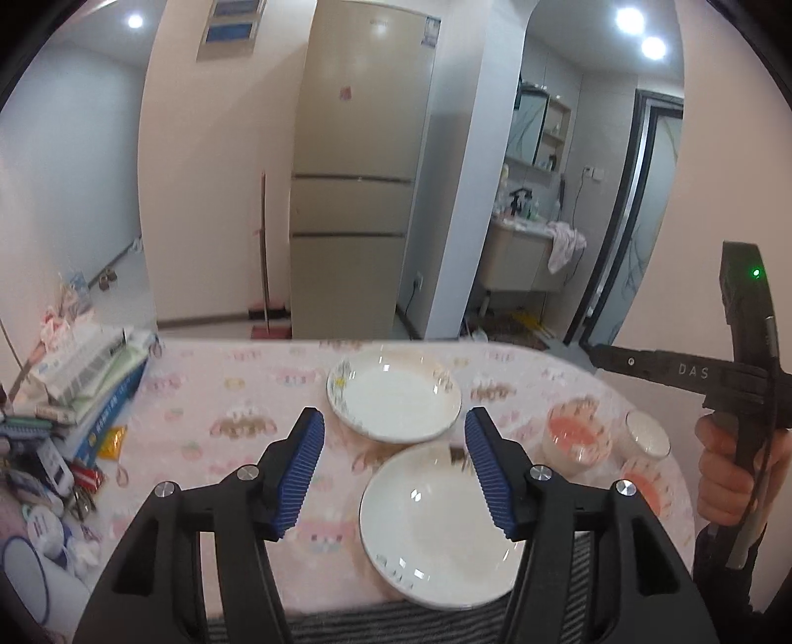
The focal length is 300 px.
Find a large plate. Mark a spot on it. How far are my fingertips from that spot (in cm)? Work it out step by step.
Where the fingertips would meet: pixel (394, 413), depth: about 13.1 cm
Large plate: pixel (389, 394), depth: about 47.8 cm
Ahead = object depth - fingertip depth = 47.8 - 13.1 = 34.7 cm
Right of the fingertips: about -1.0 cm
Down from the fingertips: about 6.2 cm
Total distance = sqrt(ahead^2 + right^2 + down^2) = sqrt(34.7^2 + (-1.0)^2 + 6.2^2) = 35.3 cm
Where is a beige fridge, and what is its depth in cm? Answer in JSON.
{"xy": [342, 81], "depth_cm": 84.2}
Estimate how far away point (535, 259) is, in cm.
172.3
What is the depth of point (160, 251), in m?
1.345
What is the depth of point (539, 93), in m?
1.480
